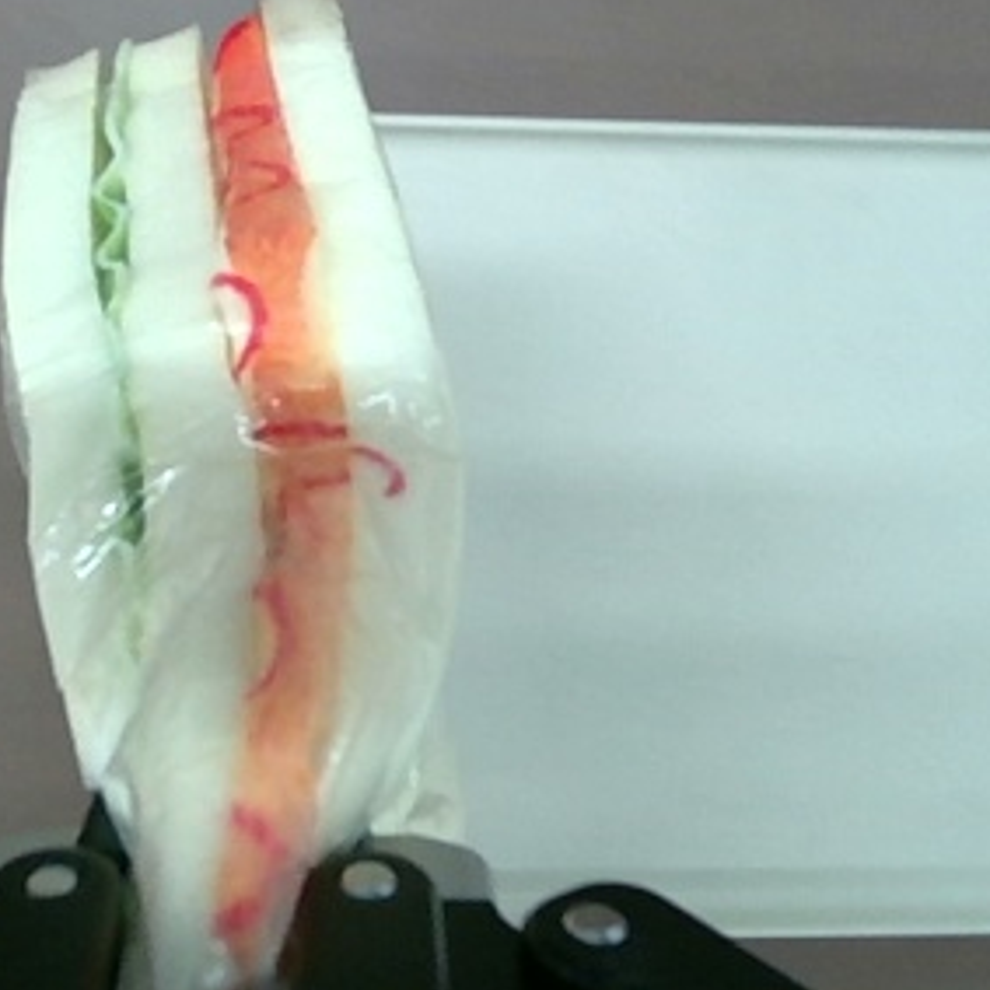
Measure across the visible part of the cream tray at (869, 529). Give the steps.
Actual size ~ 26.6 cm
Opposite edges: (831, 934), (855, 134)
Size in pixels = sqrt((855 - 831)**2 + (934 - 134)**2) = 800 px
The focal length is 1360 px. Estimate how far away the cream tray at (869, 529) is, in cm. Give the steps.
Depth = focal length * actual size / size in pixels = 1360 * 26.6 / 800 = 45.2 cm
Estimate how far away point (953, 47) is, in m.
0.43
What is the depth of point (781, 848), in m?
0.45
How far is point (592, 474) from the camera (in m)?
0.43
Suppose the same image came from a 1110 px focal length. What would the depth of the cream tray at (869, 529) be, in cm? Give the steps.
Depth = focal length * actual size / size in pixels = 1110 * 26.6 / 800 = 36.9 cm
